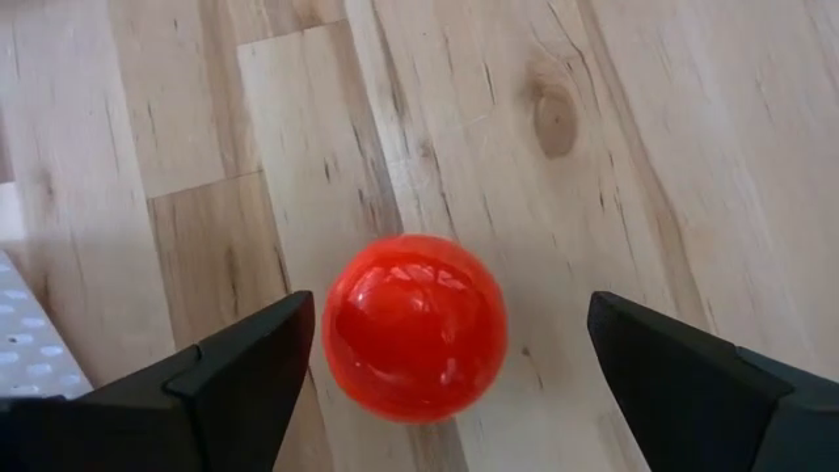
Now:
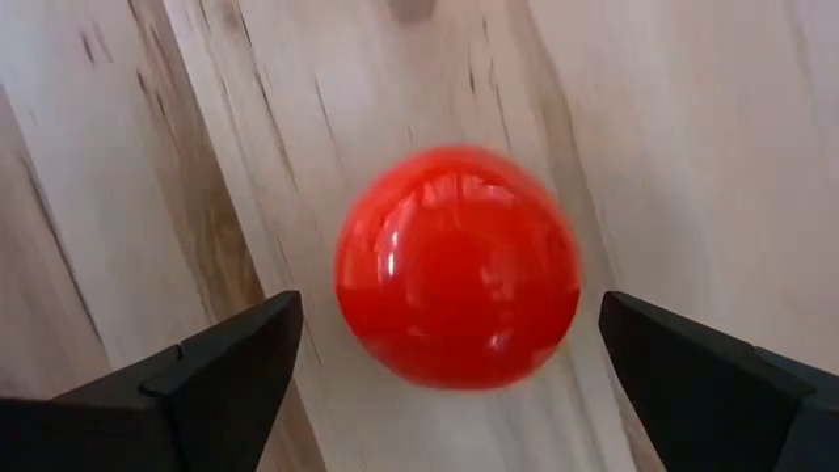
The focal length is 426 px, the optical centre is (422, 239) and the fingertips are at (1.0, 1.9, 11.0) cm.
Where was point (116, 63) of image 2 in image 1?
[344, 183]
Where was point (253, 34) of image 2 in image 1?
[441, 165]
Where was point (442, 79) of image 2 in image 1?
[578, 197]
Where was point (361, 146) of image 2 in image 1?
[516, 245]
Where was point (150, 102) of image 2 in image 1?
[365, 209]
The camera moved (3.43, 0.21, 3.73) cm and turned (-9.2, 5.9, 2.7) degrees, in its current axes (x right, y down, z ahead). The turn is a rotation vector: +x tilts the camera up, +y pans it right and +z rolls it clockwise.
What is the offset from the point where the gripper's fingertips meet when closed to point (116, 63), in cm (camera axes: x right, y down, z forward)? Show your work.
In image 1: (344, 183)
Lens distortion: small
With the camera's turn undone = (344, 183) rotated by (9.2, -5.9, -2.7) degrees = (290, 114)
Disparity in x = 290 - 116 = 174 px
Pixels from centre = 290 - 422 = -132 px
Depth = (focal length * move right - pixels from centre * move ahead) / disparity = (426 * 3.43 - (-132) * 3.73) / 174 = (1461.18 - (-492.36)) / 174 = 1953.54 / 174 = 11.2 cm
Right of the camera: about -8.2 cm
Down from the camera: about -4.7 cm
From the fingertips = (right, down, depth) - fingertips = (-8.2, -4.7, 11.2) - (1.0, 1.9, 11.0) = (-9.2, -6.6, 0.2) cm
Between the fingers? no
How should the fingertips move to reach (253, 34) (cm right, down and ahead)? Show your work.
In image 1: (441, 165)
Lens distortion: small
With the camera's turn undone = (441, 165) rotated by (9.2, -5.9, -2.7) degrees = (392, 92)
Disparity in x = 392 - 253 = 139 px
Pixels from centre = 392 - 422 = -30 px
Depth = (focal length * move right - pixels from centre * move ahead) / disparity = (426 * 3.43 - (-30) * 3.73) / 139 = (1461.18 - (-111.9)) / 139 = 1573.08 / 139 = 11.3 cm
Right of the camera = (x - centre x) * depth / focal length = (253 - 422) * 11.3 / 426 = -4.5 cm
Down from the camera = (y - centre y) * depth / focal length = (34 - 239) * 11.3 / 426 = -5.4 cm
From the fingertips = (right, down, depth) - fingertips = (-4.5, -5.4, 11.3) - (1.0, 1.9, 11.0) = (-5.5, -7.3, 0.3) cm
Between the fingers? no
